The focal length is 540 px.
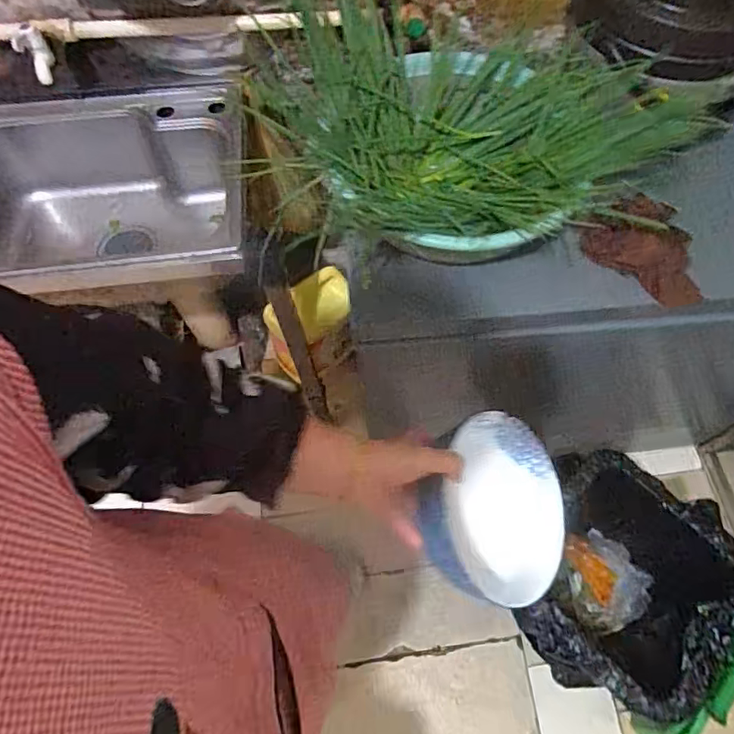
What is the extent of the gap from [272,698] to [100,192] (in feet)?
3.079

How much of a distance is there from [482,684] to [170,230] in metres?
1.156

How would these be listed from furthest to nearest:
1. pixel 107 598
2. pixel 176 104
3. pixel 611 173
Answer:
pixel 176 104 > pixel 611 173 > pixel 107 598

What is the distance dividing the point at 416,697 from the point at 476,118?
117.0 centimetres

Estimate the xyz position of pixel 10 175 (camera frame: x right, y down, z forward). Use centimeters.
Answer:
(-63.0, -34.6, 98.9)

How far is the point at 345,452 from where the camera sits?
20.15 inches

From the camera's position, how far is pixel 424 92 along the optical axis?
0.774 m

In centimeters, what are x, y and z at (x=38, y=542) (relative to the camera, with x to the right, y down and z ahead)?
(-10.8, 5.7, 19.5)

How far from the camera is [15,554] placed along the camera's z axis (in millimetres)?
188

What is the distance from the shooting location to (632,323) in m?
0.749

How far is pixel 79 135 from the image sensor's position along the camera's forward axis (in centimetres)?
95.7

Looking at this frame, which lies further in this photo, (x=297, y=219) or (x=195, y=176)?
(x=195, y=176)

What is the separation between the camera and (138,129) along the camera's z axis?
948 mm

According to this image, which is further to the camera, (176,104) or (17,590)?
(176,104)

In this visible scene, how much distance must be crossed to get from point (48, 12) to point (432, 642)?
141.5 centimetres

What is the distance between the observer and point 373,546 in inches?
55.17

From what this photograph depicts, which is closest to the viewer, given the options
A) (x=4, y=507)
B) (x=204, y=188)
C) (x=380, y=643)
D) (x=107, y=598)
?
(x=4, y=507)

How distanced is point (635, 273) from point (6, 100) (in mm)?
1031

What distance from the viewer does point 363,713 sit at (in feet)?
4.062

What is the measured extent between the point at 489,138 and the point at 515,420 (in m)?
0.417

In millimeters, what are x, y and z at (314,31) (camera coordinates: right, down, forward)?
(-73, -478, 731)

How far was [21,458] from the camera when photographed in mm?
196

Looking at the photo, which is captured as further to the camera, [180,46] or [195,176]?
[195,176]
